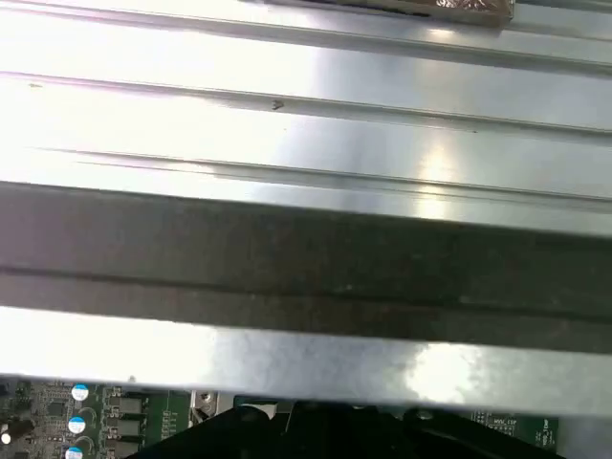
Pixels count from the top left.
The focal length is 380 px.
<question>What's the camera-distance offset of pixel x=176, y=117 beyond pixel x=163, y=395? Tell me briefly.</question>
<answer>by 2.7cm</answer>
<question>Check whether pixel x=109, y=402 lies at a greater depth than pixel x=156, y=78.</question>
<answer>No.</answer>
<question>What's the depth of pixel x=126, y=52 in this frame? Tell me briefly.</question>
<answer>Maybe 20.7cm.</answer>
<question>Estimate the distance from the camera to pixel x=566, y=65. Answer in a sentence.</question>
<answer>I'd say 21.7cm.</answer>
